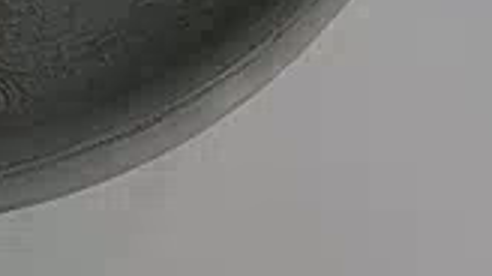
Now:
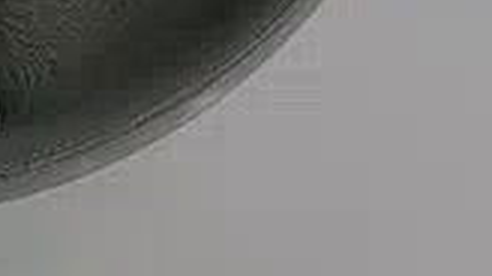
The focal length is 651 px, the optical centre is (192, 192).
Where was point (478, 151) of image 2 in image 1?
[486, 105]
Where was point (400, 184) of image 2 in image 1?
[412, 137]
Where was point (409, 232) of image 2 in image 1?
[421, 179]
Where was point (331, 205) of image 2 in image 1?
[349, 156]
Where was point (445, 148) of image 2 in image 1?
[455, 103]
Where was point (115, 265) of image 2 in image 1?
[164, 209]
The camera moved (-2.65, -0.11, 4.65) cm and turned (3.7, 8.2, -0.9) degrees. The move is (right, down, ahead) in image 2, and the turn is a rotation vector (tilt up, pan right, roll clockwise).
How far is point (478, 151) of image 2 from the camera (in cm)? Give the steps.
In image 1: (486, 105)
Lens distortion: small
With the camera's turn undone = (486, 105) rotated by (-3.7, -8.2, 0.9) degrees = (379, 155)
Shift in x = 379 - 478 = -99 px
Pixels from centre = 379 - 192 = 187 px
Depth = (focal length * move right - pixels from centre * move ahead) / shift = (651 * (-2.65) - 187 * 4.65) / (-99) = (-1725.15 - 869.55) / (-99) = -2594.7 / (-99) = 26.2 cm
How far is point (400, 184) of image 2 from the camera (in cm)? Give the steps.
In image 1: (412, 137)
Lens distortion: small
With the camera's turn undone = (412, 137) rotated by (-3.7, -8.2, 0.9) degrees = (312, 183)
Shift in x = 312 - 400 = -88 px
Pixels from centre = 312 - 192 = 120 px
Depth = (focal length * move right - pixels from centre * move ahead) / shift = (651 * (-2.65) - 120 * 4.65) / (-88) = (-1725.15 - 558) / (-88) = -2283.15 / (-88) = 25.9 cm
